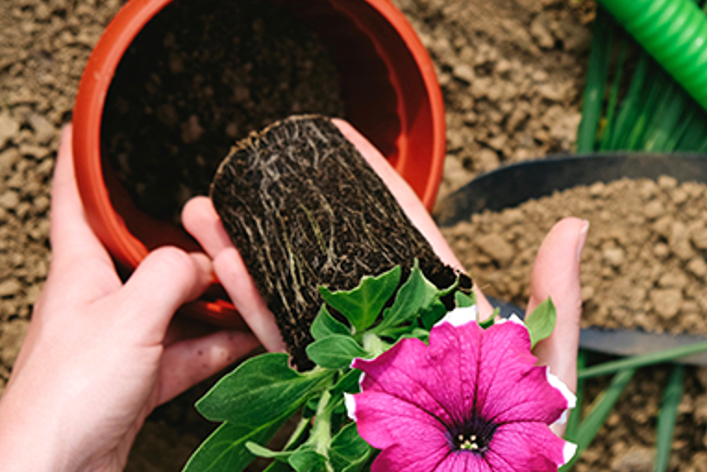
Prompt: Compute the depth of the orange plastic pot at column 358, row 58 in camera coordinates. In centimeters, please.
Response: From the viewpoint of this photo, the orange plastic pot at column 358, row 58 is 47.5 cm away.

